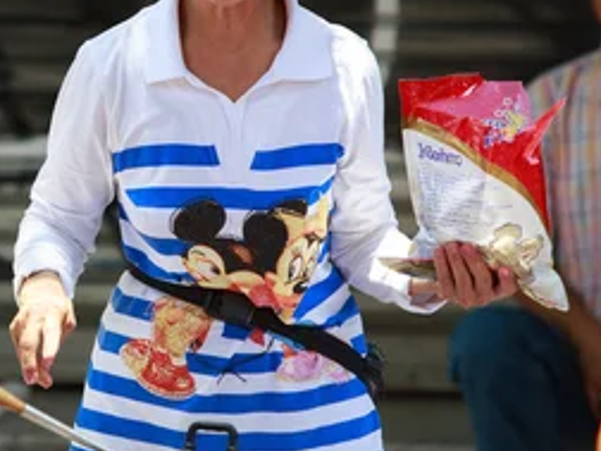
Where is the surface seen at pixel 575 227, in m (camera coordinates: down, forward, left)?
(0.01, 11.98, -0.72)

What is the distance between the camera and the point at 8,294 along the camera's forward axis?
14119 millimetres

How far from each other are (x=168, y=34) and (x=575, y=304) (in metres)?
4.01

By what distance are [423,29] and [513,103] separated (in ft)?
20.8

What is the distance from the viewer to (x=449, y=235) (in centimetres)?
747

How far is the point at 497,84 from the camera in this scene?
24.5 feet

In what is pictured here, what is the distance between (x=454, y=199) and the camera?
745cm

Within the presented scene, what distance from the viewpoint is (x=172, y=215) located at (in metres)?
7.76

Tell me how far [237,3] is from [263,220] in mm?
412

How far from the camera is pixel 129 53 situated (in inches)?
313

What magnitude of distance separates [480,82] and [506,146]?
13cm

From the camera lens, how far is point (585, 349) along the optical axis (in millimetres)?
11660

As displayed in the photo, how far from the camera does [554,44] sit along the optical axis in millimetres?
13641

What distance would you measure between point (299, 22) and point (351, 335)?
1.84 feet

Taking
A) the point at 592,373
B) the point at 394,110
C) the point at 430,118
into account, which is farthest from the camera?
the point at 394,110

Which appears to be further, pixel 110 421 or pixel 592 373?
pixel 592 373

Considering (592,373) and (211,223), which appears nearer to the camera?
(211,223)

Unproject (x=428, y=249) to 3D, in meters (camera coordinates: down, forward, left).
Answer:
(0.04, 7.58, -0.21)

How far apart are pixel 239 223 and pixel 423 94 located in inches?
18.2

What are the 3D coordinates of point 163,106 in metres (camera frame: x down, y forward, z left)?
(-0.20, 7.83, 0.24)

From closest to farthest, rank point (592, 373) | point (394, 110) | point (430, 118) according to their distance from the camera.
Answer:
point (430, 118) → point (592, 373) → point (394, 110)

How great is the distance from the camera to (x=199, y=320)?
783cm

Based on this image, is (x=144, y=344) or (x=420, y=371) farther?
(x=420, y=371)
